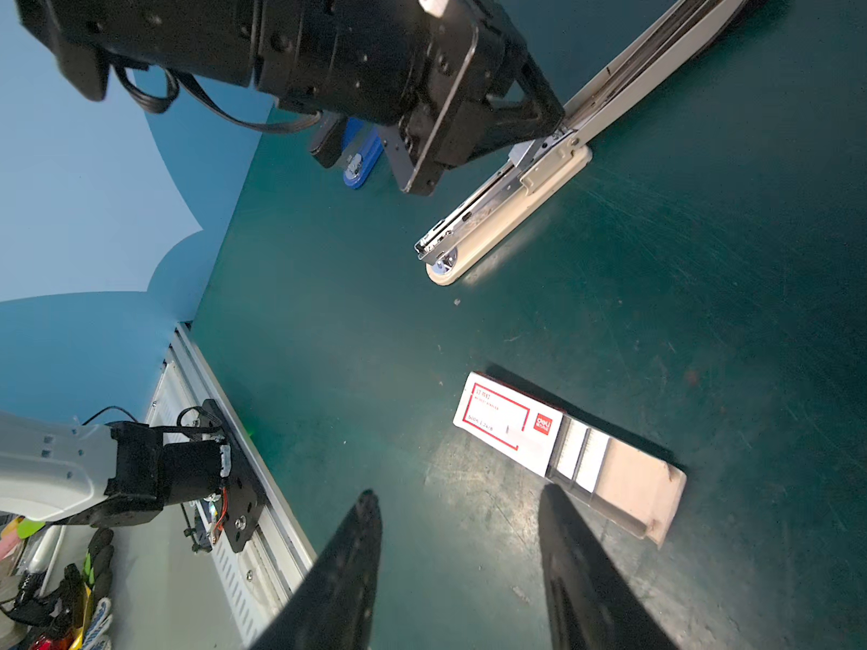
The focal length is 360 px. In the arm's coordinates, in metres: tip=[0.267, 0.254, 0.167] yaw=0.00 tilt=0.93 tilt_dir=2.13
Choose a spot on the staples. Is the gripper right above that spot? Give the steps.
Staples: pixel (583, 455)
Going straight down, the gripper lands at: (597, 453)
Offset right in the picture ≈ -0.008 m
Offset up in the picture ≈ -0.002 m
Picture right, in the arm's axes = (cos(yaw), sin(yaw)) = (cos(0.00), sin(0.00)) = (1.000, 0.000)
Picture up, in the arm's axes = (-sin(yaw), cos(yaw)) = (0.000, 1.000)
Move = offset right × picture right + offset up × picture up = -0.008 × (1.000, 0.000) + (-0.002) × (0.000, 1.000) = (-0.008, -0.002) m
Target = tip + move = (0.267, 0.254) + (-0.008, -0.002) = (0.259, 0.252) m
Length of the move = √((-0.008)² + (-0.002)²) = 0.008 m
Lined up (within 0.02 m)? 0.008 < 0.02, so yes
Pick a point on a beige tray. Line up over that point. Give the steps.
Beige tray: pixel (635, 492)
Going straight down, the gripper lands at: (597, 453)
Offset right in the picture ≈ 0.018 m
Offset up in the picture ≈ -0.019 m
Picture right, in the arm's axes = (cos(yaw), sin(yaw)) = (cos(0.00), sin(0.00)) = (1.000, 0.000)
Picture up, in the arm's axes = (-sin(yaw), cos(yaw)) = (0.000, 1.000)
Move = offset right × picture right + offset up × picture up = 0.018 × (1.000, 0.000) + (-0.019) × (0.000, 1.000) = (0.018, -0.019) m
Target = tip + move = (0.267, 0.254) + (0.018, -0.019) = (0.285, 0.235) m
Length of the move = √(0.018² + (-0.019)²) = 0.026 m
Lined up before moving (within 0.02 m)? 0.026 ≥ 0.02, so no
